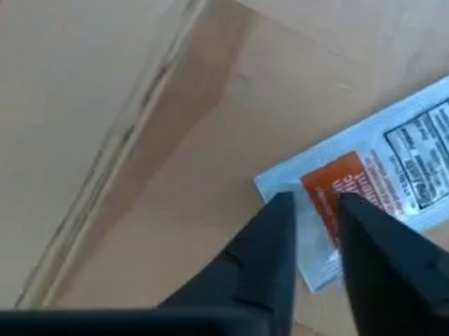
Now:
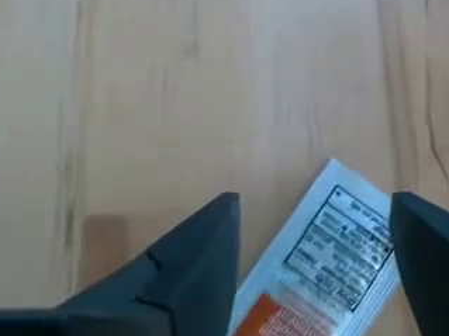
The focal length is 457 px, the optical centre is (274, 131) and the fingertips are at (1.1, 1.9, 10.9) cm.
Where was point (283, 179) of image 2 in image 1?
[416, 63]
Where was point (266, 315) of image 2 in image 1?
[345, 173]
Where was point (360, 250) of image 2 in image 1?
out of view
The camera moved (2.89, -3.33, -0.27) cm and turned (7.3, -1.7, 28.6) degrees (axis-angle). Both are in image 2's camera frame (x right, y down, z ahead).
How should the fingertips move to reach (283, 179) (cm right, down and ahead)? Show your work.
In image 1: (416, 63)
Lens distortion: small
Corrected for the turn = (416, 63) rotated by (-7.3, 1.7, -28.6) degrees = (392, 57)
Parallax in y = 57 − 179 = -122 px
Pixels from centre = 57 − 131 = -74 px
Depth = (focal length × move down − pixels from centre × move ahead) / parallax = (457 × (-3.33) − (-74) × (-0.27)) / (-122) = (-1521.81 − 19.98) / (-122) = -1541.79 / (-122) = 12.6 cm
Right of the camera = (x − centre x) × depth / focal length = (283 − 274) × 12.6 / 457 = 0.2 cm
Down from the camera = (y − centre y) × depth / focal length = (179 − 131) × 12.6 / 457 = 1.3 cm
Offset = (right, down, depth) − fingertips = (0.2, 1.3, 12.6) − (1.1, 1.9, 10.9) = (-0.9, -0.6, 1.7) cm
Between the fingers? no
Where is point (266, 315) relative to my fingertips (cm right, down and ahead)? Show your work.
In image 1: (345, 173)
Lens distortion: small
Corrected for the turn = (345, 173) rotated by (-7.3, 1.7, -28.6) degrees = (386, 187)
Parallax in y = 187 − 315 = -128 px
Pixels from centre = 187 − 131 = 56 px
Depth = (focal length × move down − pixels from centre × move ahead) / parallax = (457 × (-3.33) − 56 × (-0.27)) / (-128) = (-1521.81 − (-15.12)) / (-128) = -1506.69 / (-128) = 11.8 cm
Right of the camera = (x − centre x) × depth / focal length = (266 − 274) × 11.8 / 457 = -0.2 cm
Down from the camera = (y − centre y) × depth / focal length = (315 − 131) × 11.8 / 457 = 4.8 cm
Offset = (right, down, depth) − fingertips = (-0.2, 4.8, 11.8) − (1.1, 1.9, 10.9) = (-1.3, 2.9, 0.9) cm
Between the fingers? no
